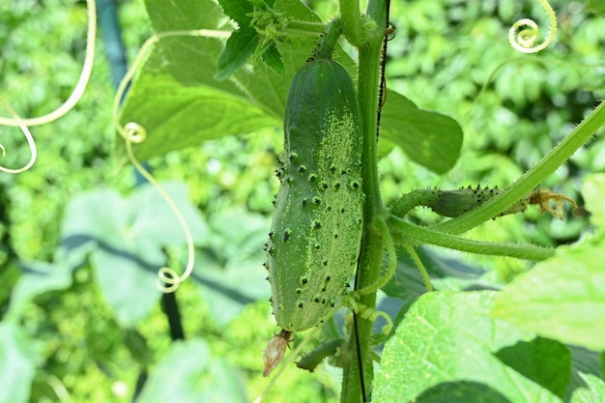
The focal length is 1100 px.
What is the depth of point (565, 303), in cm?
25.7
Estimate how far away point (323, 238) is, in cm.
36.0
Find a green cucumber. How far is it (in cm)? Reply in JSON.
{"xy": [315, 196], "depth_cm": 36.2}
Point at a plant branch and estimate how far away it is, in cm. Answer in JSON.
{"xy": [462, 244], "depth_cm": 36.8}
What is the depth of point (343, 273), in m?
0.365
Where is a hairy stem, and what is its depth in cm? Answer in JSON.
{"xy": [528, 176], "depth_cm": 37.7}
